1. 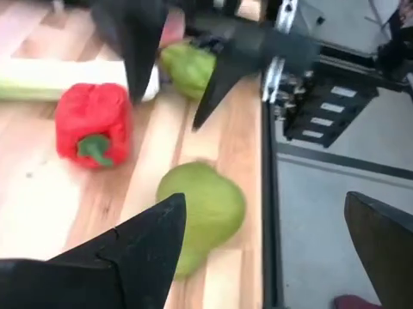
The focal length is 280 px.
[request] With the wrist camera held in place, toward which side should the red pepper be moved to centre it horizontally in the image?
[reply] right
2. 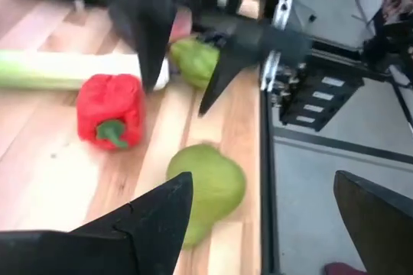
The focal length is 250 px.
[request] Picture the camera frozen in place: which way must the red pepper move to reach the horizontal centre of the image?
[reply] right
